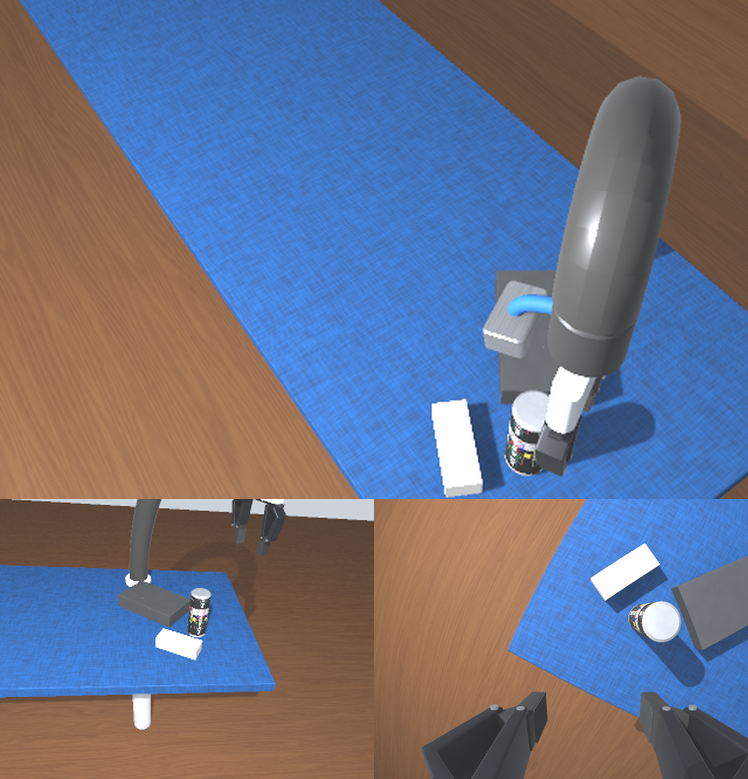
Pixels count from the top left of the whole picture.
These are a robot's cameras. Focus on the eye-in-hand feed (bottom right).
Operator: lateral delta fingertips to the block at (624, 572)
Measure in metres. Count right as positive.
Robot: 0.053
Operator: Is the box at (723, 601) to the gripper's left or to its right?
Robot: right
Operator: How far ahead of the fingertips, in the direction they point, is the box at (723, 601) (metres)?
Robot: 0.231
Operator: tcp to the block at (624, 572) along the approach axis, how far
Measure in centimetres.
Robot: 24.0
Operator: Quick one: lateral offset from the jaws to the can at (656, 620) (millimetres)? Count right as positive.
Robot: 79
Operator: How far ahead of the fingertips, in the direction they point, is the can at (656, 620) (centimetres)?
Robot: 14.0
